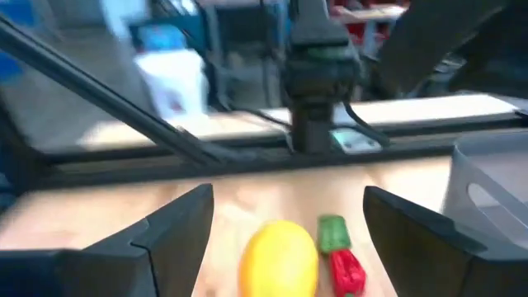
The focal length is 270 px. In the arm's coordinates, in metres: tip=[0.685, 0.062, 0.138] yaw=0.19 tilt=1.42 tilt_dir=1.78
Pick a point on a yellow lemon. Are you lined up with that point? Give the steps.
Yellow lemon: pixel (277, 271)
Going straight down, the gripper lands: below the picture
Gap right in the picture ≈ -0.010 m
Gap up in the picture ≈ 0.020 m
Picture right, in the arm's axes = (cos(yaw), sin(yaw)) = (cos(0.19), sin(0.19)) = (0.982, 0.189)
Picture up, in the arm's axes = (-sin(yaw), cos(yaw)) = (-0.189, 0.982)
Move = gap right * picture right + gap up * picture up = -0.010 * (0.982, 0.189) + 0.020 * (-0.189, 0.982) = (-0.014, 0.018) m
Goal = tip + move = (0.685, 0.062) + (-0.014, 0.018) = (0.671, 0.080) m
Distance to move = sqrt((-0.014)^2 + 0.018^2) = 0.023 m
Lined up (within 0.02 m)? 0.023 >= 0.02, so no
